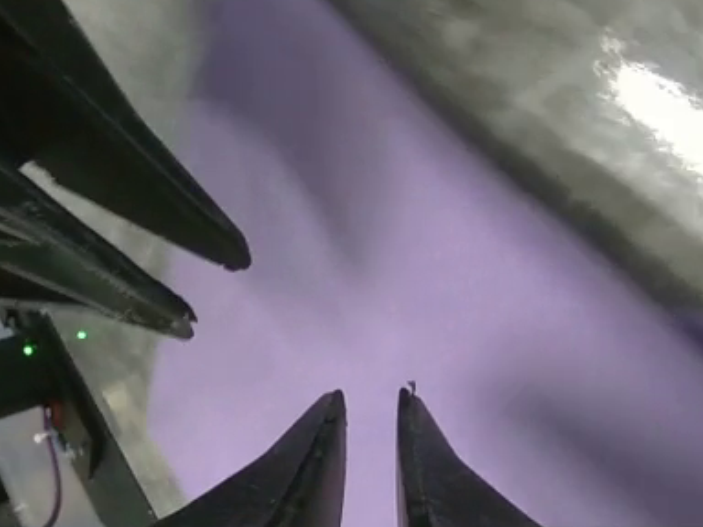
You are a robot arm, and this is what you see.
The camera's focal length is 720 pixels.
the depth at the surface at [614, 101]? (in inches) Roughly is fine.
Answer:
6
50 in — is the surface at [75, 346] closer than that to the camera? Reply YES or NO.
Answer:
YES
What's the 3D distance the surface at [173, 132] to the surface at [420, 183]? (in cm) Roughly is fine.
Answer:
15
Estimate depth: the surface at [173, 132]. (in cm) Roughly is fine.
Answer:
31
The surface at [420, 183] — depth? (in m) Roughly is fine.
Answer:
0.19
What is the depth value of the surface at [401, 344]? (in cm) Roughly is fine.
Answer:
22
